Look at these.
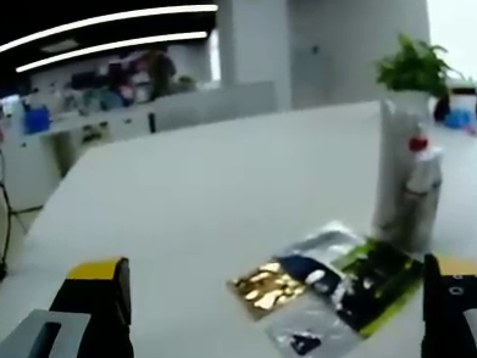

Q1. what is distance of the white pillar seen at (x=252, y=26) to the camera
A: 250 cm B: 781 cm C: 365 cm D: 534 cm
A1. A: 250 cm

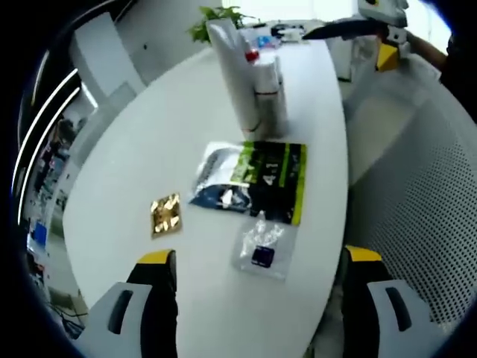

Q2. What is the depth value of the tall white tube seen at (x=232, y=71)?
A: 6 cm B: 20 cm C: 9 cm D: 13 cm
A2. D: 13 cm

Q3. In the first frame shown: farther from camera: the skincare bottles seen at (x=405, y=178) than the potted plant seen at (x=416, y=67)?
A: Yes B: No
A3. B: No

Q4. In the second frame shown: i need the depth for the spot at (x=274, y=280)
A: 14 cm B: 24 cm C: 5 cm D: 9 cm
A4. A: 14 cm

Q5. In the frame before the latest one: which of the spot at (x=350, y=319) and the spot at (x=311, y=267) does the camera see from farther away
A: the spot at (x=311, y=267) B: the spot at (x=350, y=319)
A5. A: the spot at (x=311, y=267)

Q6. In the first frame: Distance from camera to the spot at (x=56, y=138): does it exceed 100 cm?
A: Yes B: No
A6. A: Yes

